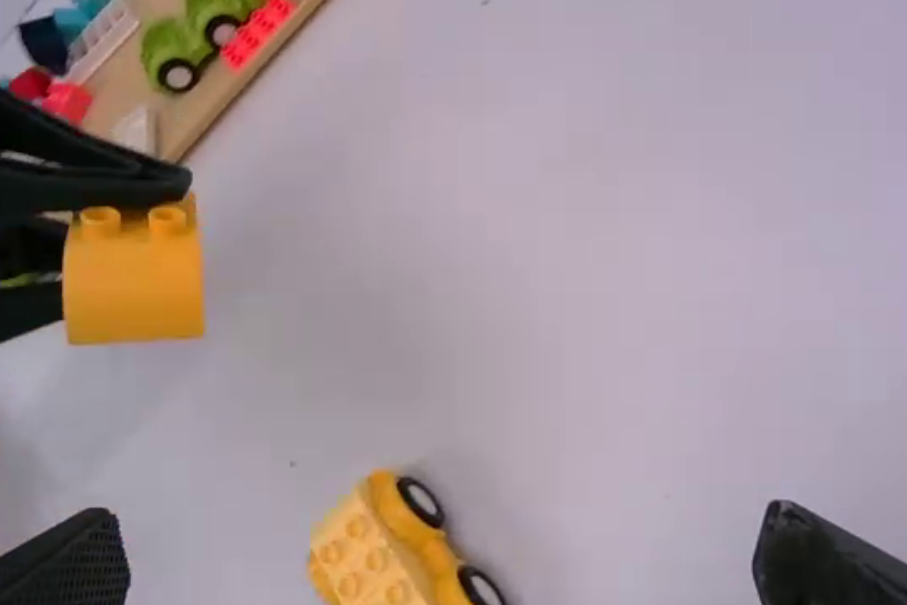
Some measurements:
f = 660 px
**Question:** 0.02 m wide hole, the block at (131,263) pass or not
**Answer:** no

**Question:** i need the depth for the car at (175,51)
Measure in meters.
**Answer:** About 0.474 m.

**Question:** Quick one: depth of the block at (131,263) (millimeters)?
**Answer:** The depth is 163 mm.

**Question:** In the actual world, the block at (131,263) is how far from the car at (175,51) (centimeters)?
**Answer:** Best guess: 37.3 cm.

